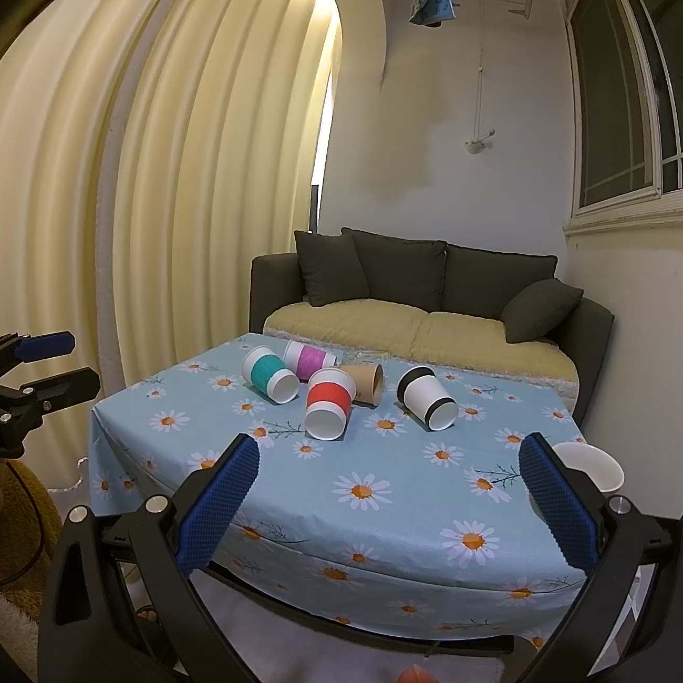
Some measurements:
Input: Sliding the black-banded white cup at pixel column 427, row 398 straight sideways in the image until it meets the teal-sleeved cup at pixel column 270, row 374, which direction would it travel: right or left?
Output: Left
Input: If the black-banded white cup at pixel column 427, row 398 got shoved toward the pink-sleeved cup at pixel column 308, row 359, would it move to the right from the camera's view?
Output: No
